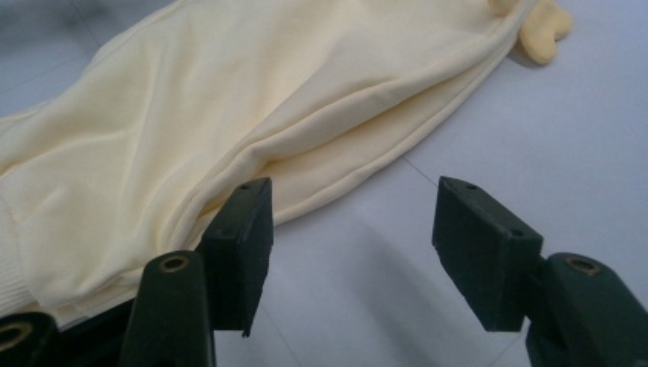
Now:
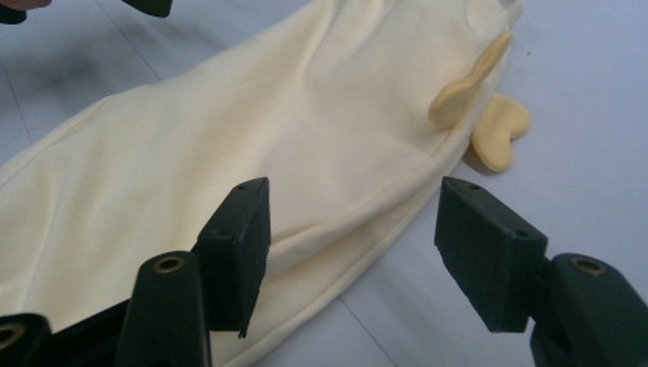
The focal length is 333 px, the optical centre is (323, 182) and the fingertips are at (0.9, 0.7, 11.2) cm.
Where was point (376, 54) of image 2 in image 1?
out of view
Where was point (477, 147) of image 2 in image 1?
[524, 40]
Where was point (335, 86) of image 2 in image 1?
out of view
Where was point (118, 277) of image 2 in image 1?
[212, 134]
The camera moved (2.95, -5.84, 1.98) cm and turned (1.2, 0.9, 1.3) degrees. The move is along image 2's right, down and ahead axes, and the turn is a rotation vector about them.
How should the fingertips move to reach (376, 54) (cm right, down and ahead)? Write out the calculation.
In image 1: out of view, so can't triangulate
Depth ≈ 17.8 cm
Right of the camera = (x - centre x) × depth / focal length = (376 - 323) × 17.8 / 333 = 2.8 cm
Down from the camera = (y - centre y) × depth / focal length = (54 - 182) × 17.8 / 333 = -6.8 cm
From the fingertips = (right, down, depth) - fingertips = (2.8, -6.8, 17.8) - (0.9, 0.7, 11.2) = (1.9, -7.5, 6.6) cm
Between the fingers? no
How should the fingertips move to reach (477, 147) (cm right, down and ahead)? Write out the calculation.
In image 1: (524, 40)
Lens distortion: small
With the camera's turn undone = (524, 40) rotated by (-1.2, -0.9, -1.3) degrees = (512, 45)
Shift in y = 45 - 147 = -102 px
Pixels from centre = 45 - 182 = -137 px
Depth = (focal length × move down - pixels from centre × move ahead) / shift = (333 × (-5.84) - (-137) × 1.98) / (-102) = (-1944.72 - (-271.26)) / (-102) = -1673.46 / (-102) = 16.4 cm
Right of the camera = (x - centre x) × depth / focal length = (477 - 323) × 16.4 / 333 = 7.6 cm
Down from the camera = (y - centre y) × depth / focal length = (147 - 182) × 16.4 / 333 = -1.7 cm
From the fingertips = (right, down, depth) - fingertips = (7.6, -1.7, 16.4) - (0.9, 0.7, 11.2) = (6.7, -2.4, 5.2) cm
Between the fingers? no
